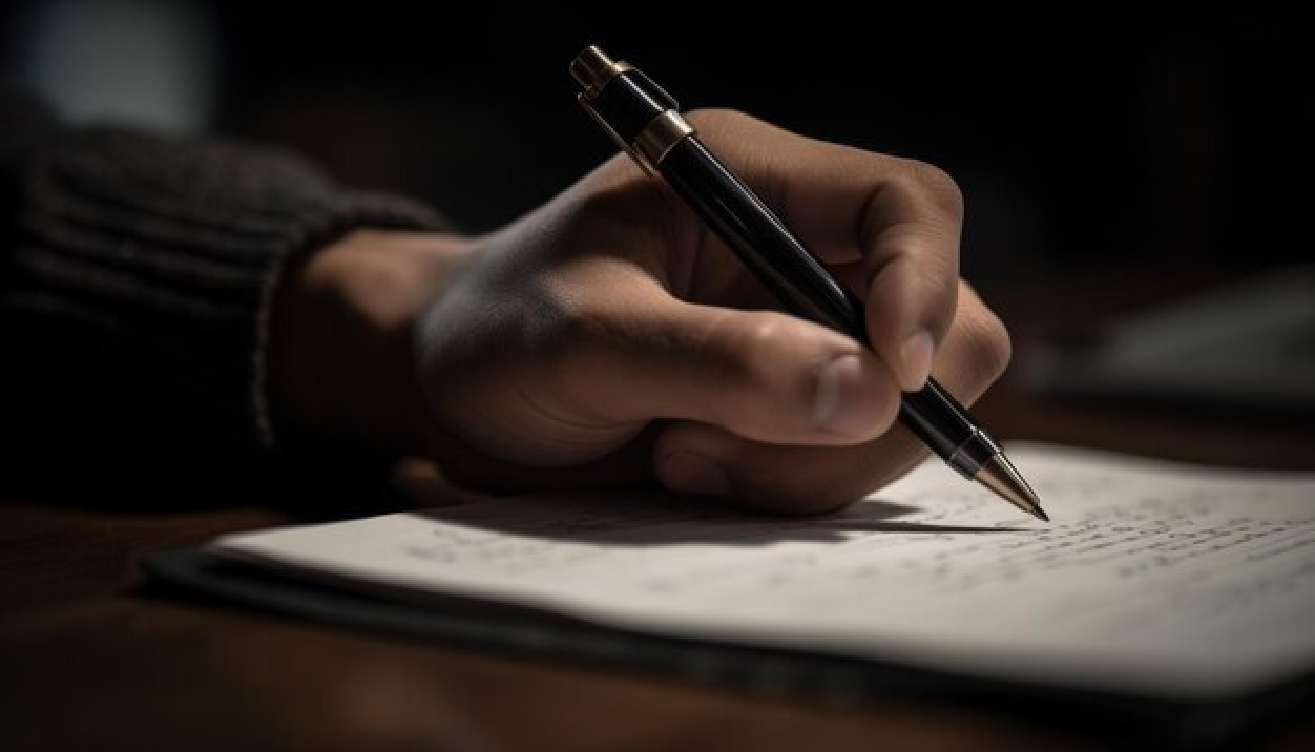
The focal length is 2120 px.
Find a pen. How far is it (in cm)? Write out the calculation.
Pixel: (774, 253)
Endpoints: (580, 55), (1038, 517)
Apparent size = √((1038 - 580)² + (517 - 55)²) = 651 px
True size ≈ 13.2 cm
Depth = focal length × true size / apparent size = 2120 × 13.2 / 651 = 43.0 cm
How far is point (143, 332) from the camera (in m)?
0.521
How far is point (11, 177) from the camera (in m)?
0.556
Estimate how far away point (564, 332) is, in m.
0.429
